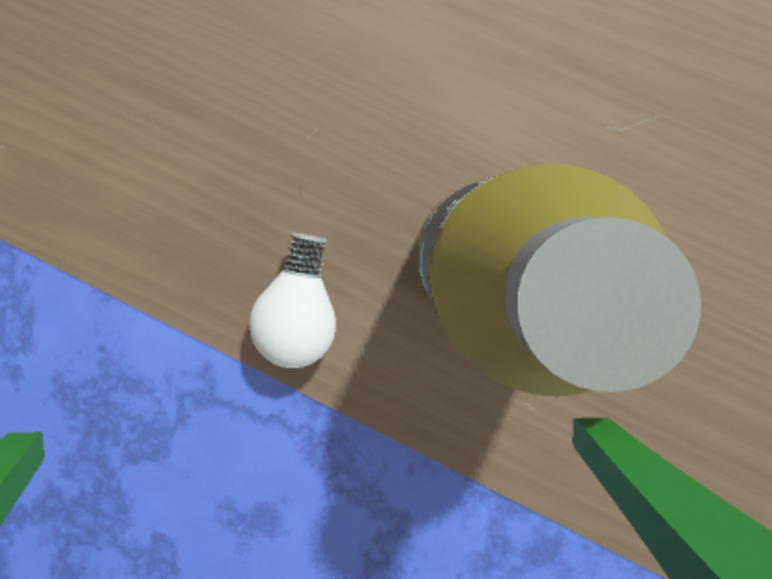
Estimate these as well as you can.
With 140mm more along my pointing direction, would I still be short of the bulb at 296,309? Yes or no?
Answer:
No
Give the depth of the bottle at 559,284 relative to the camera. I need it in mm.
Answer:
121mm
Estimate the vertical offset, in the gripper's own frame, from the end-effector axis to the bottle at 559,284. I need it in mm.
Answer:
36mm up
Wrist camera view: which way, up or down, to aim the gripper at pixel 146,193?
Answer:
Up
